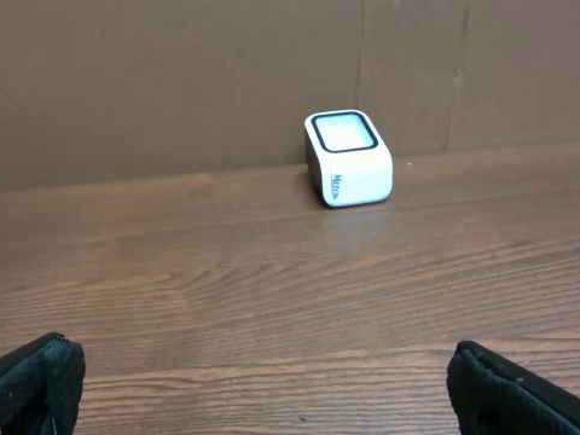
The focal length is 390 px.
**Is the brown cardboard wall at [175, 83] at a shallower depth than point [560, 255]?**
no

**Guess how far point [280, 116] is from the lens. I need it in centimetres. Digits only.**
59.9

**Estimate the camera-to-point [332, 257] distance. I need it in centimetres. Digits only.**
40.5

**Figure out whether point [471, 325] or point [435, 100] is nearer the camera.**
point [471, 325]

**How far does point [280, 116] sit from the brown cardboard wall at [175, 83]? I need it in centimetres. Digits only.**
16.2

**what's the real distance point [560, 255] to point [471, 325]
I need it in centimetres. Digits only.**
14.7

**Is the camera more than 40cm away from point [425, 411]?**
no

